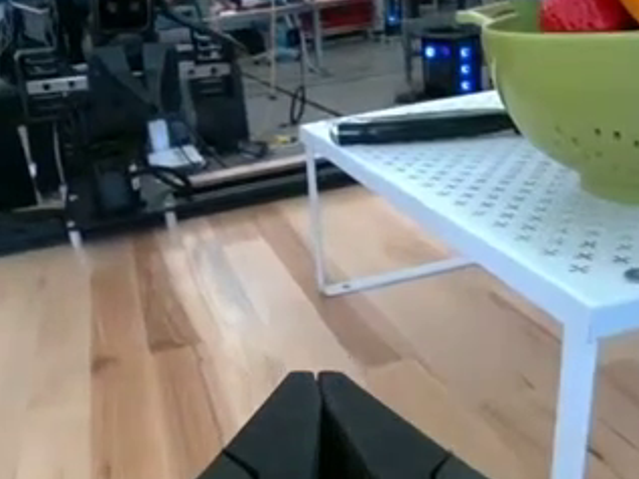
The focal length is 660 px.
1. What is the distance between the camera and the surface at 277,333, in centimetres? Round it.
48
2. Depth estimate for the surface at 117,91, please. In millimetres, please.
545
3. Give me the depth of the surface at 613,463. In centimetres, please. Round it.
33
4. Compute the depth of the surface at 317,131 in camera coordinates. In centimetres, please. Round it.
46
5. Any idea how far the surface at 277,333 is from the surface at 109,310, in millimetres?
157
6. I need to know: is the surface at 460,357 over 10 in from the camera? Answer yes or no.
Yes
